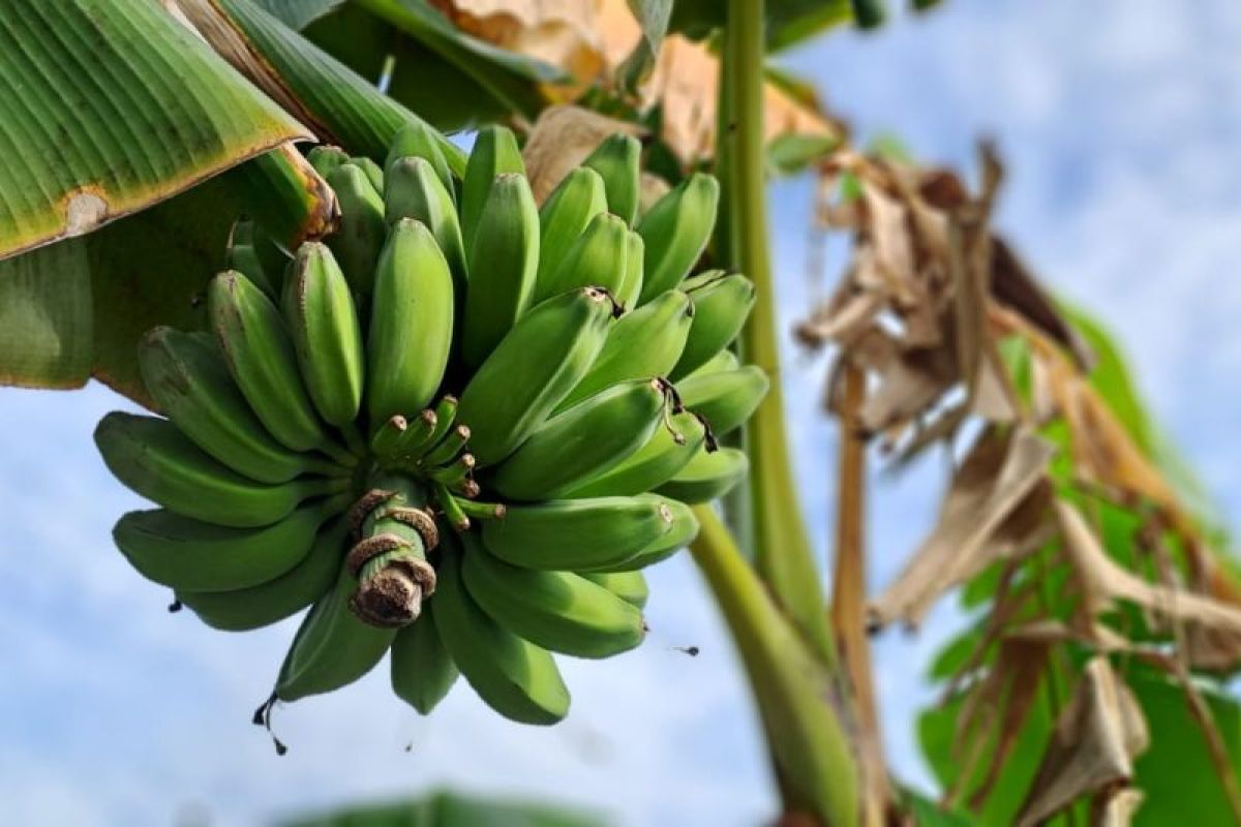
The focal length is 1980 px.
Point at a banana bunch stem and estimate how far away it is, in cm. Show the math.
Location: (392, 553)
Edges: (387, 628), (396, 475)
Size in the image = √((396 - 387)² + (628 - 475)²) = 153 px
Real size ≈ 7.4 cm
Depth = focal length · real size / size in the image = 1980 · 7.4 / 153 = 95.8 cm
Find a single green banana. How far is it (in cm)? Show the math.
Location: (197, 475)
Edges: (94, 440), (337, 492)
Size in the image = √((337 - 94)² + (492 - 440)²) = 249 px
Real size ≈ 12.8 cm
Depth = focal length · real size / size in the image = 1980 · 12.8 / 249 = 101.8 cm
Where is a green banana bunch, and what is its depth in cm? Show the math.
Location: (443, 422)
Edges: (145, 576), (740, 278)
Size in the image = √((740 - 145)² + (576 - 278)²) = 665 px
Real size ≈ 34.9 cm
Depth = focal length · real size / size in the image = 1980 · 34.9 / 665 = 103.9 cm
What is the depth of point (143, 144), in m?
1.031
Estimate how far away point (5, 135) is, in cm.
103.9
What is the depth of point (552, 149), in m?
1.287
